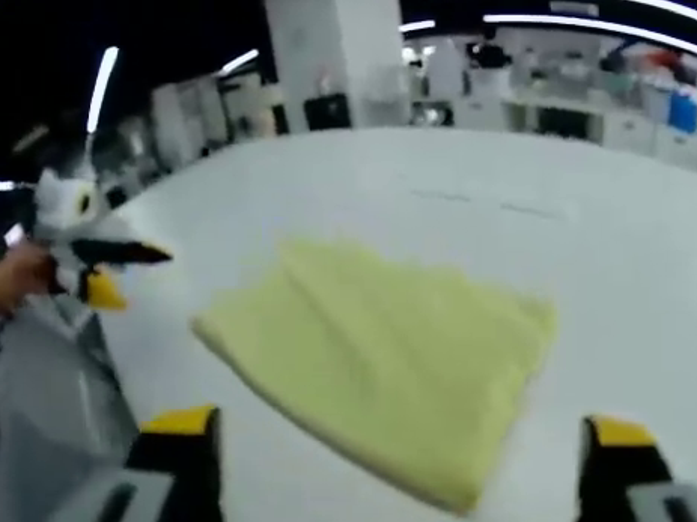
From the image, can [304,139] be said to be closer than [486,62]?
Yes

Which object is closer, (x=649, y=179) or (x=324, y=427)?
(x=324, y=427)

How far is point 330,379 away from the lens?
26.2 centimetres

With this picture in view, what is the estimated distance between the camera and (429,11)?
14.575 ft

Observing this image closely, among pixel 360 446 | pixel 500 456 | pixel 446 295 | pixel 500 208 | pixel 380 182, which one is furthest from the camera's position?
pixel 380 182

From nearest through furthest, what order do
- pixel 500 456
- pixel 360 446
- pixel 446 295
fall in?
pixel 500 456, pixel 360 446, pixel 446 295

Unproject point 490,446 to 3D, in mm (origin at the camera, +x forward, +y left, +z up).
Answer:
(175, -93, -129)

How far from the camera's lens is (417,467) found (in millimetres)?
178

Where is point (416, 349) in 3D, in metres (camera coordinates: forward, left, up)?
(0.268, -0.059, -0.079)

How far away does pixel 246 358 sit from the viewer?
0.304 m

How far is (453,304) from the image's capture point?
0.995 feet

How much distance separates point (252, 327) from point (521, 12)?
264.21 inches

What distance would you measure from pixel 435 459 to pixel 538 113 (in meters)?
3.335

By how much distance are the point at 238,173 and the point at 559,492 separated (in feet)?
3.775

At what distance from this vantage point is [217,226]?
648 millimetres

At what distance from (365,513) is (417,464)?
52 mm

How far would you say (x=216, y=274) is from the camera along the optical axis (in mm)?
468

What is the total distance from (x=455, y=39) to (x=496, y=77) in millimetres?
4133

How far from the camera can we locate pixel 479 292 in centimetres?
30.9

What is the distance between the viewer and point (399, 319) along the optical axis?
0.998ft

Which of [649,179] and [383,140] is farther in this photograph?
[383,140]

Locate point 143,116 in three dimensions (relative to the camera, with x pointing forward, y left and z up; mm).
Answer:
(4364, 3779, 2555)

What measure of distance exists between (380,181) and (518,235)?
1.150 ft
